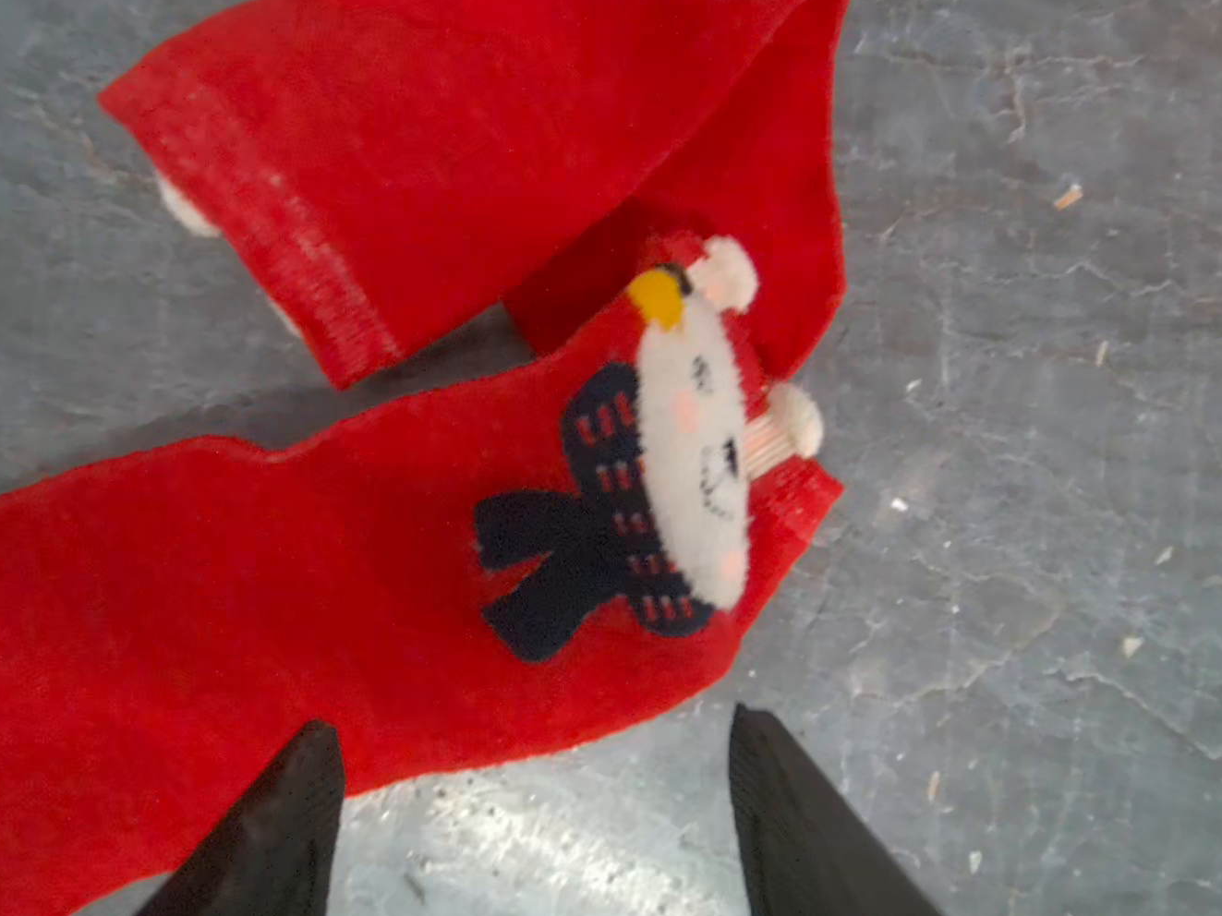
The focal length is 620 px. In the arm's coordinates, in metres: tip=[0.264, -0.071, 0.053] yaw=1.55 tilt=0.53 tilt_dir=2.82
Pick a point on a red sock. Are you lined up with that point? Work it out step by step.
Red sock: pixel (543, 73)
Where the gripper would land: (504, 680)
Offset right in the image ~ 0.008 m
Offset up in the image ~ 0.114 m
Image right, in the arm's axes = (cos(yaw), sin(yaw)) = (cos(1.55), sin(1.55)) = (0.021, 1.000)
Image up, in the arm's axes = (-sin(yaw), cos(yaw)) = (-1.000, 0.021)
Move = offset right * image right + offset up * image up = 0.008 * (0.021, 1.000) + 0.114 * (-1.000, 0.021) = (-0.114, 0.010) m
New position = tip + move = (0.264, -0.071) + (-0.114, 0.010) = (0.150, -0.061) m
Distance to move = sqrt((-0.114)**2 + 0.010**2) = 0.114 m
Lined up (within 0.02 m)? 0.114 >= 0.02, so no
